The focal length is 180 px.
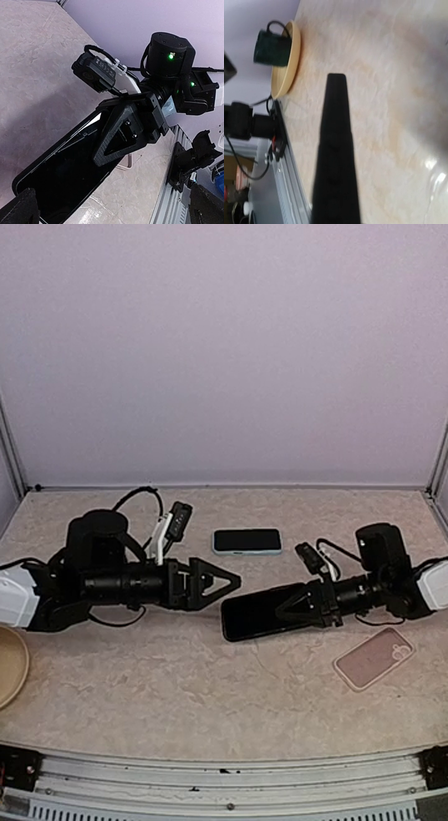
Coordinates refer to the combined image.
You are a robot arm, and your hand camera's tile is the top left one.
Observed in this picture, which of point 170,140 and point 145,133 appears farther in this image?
point 170,140

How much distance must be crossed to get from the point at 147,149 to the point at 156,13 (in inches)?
18.48

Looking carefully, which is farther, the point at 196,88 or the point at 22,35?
the point at 22,35

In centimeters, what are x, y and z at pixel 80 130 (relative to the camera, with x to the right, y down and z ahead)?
(-3.5, 2.0, 19.9)

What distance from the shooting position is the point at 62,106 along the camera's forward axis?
362mm

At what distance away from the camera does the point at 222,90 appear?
26.7cm

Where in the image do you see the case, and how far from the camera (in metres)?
(64, 176), 0.180 metres

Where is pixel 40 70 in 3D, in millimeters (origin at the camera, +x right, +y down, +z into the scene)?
(-158, -90, 371)

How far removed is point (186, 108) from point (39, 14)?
0.514 m

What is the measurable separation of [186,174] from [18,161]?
0.462 m

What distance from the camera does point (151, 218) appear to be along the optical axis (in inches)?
13.67

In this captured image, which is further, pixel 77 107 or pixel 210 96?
pixel 77 107

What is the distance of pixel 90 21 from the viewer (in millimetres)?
687

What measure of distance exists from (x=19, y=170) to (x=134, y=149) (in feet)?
0.554

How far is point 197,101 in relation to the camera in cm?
27.4

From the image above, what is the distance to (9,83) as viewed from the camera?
30.0cm

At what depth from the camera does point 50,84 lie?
37.4 cm

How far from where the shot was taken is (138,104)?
0.228 meters
